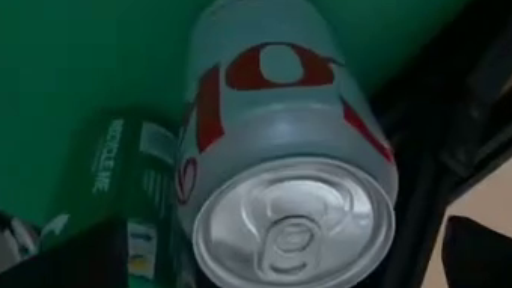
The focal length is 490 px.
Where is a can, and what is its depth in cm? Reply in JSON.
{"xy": [285, 162], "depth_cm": 12.6}
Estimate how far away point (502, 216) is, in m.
0.308
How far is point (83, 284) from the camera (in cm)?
8.1
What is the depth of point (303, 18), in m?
0.188
